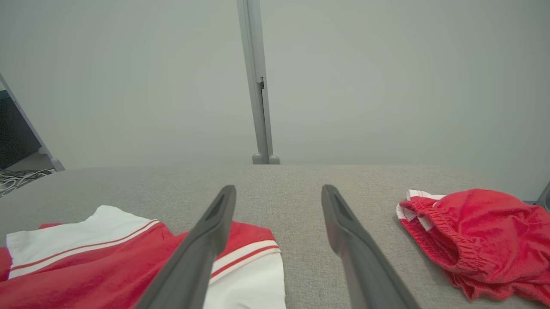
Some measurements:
Has point [53, 185] got more than 24 centimeters of space between it and the camera? (yes/no) Answer: Yes.
Work out how far point [151, 180] is from the camera's viewpoint. Reply in plain English. Answer: Estimated at 43.5 centimeters.
Give the depth of point [325, 143] relative to the camera. Reply in plain English. Answer: The camera is 72.2 centimeters from point [325, 143].
how far past point [308, 16] is point [241, 91], depth-wise
Reply in plain English. Answer: Looks like 14.4 centimeters.
In this picture, how far from the camera is point [71, 88]? Reply in plain English. Answer: Looks like 75.0 centimeters.
